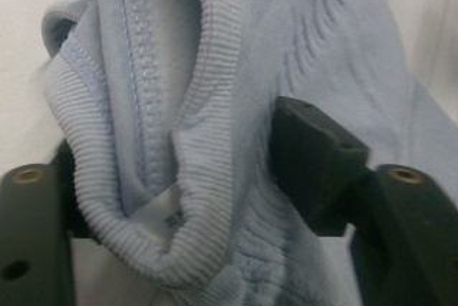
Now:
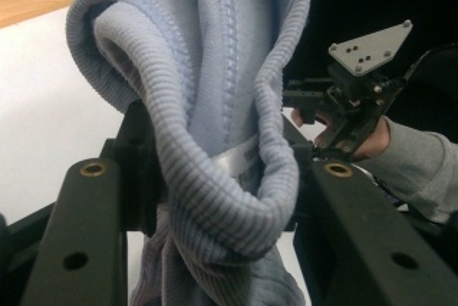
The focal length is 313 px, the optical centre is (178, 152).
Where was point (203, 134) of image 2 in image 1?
moved
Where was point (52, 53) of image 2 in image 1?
out of view
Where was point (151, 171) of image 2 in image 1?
moved
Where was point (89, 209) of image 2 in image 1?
on the gripper
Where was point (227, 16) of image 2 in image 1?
moved
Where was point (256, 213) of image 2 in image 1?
moved
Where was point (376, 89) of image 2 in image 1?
out of view
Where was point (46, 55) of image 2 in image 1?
out of view
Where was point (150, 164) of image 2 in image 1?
moved
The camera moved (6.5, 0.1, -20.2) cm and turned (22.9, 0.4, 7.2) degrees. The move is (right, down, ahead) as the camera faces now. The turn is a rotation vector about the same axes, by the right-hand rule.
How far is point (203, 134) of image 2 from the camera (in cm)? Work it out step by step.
Match in image 1: it moved, so can't triangulate
Depth ≈ 8.3 cm
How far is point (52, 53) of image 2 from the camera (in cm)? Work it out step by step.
Match in image 1: out of view, so can't triangulate
Depth ≈ 43.2 cm
